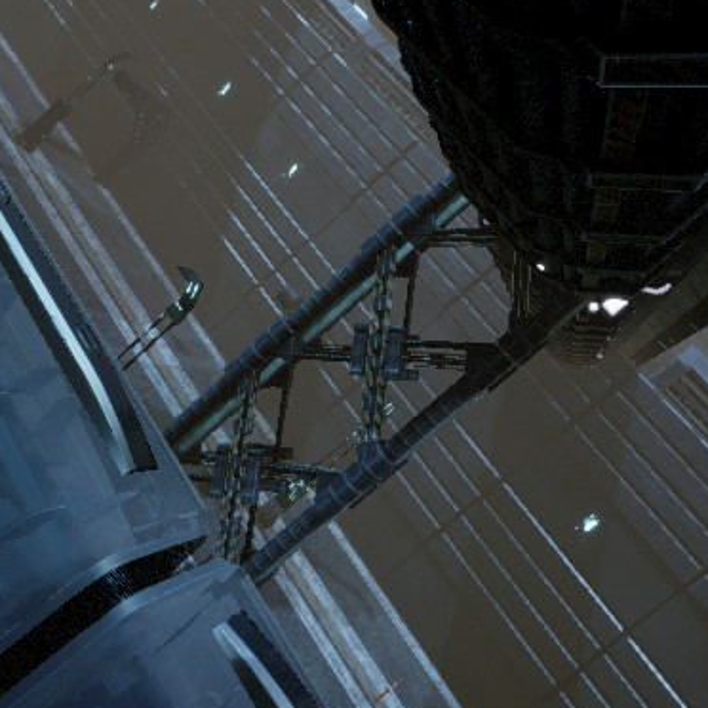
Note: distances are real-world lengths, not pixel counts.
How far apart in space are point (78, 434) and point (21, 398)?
1579 millimetres

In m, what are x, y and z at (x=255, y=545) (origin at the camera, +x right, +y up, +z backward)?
(-2.73, -5.37, -18.32)

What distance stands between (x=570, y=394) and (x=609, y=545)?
5053 millimetres

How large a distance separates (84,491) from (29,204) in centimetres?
1653

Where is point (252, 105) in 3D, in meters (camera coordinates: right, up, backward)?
(-4.49, 11.21, -26.62)

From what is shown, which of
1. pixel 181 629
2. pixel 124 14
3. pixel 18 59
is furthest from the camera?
pixel 18 59

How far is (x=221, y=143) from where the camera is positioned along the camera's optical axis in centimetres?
2670

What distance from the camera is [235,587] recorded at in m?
9.76

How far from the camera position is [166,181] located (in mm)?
27466

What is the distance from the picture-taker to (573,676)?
20.5 metres

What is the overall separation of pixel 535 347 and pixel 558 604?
14.6 metres

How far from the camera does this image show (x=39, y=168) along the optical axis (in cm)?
2407

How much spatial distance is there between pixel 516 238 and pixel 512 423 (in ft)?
48.0

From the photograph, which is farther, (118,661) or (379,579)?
(379,579)

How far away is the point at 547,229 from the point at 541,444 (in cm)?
1706

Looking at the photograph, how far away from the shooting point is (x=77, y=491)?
27.8 feet

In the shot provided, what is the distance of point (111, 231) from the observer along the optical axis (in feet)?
84.0

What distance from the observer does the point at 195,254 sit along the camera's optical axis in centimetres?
2686

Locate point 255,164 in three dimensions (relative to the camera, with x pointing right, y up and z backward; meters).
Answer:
(-4.22, 8.39, -26.28)

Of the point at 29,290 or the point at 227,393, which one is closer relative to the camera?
the point at 29,290

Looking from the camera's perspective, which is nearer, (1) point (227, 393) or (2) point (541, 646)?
(1) point (227, 393)

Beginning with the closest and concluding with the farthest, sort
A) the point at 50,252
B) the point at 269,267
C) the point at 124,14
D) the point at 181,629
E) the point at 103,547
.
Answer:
the point at 181,629
the point at 103,547
the point at 50,252
the point at 269,267
the point at 124,14

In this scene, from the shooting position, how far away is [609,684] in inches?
789
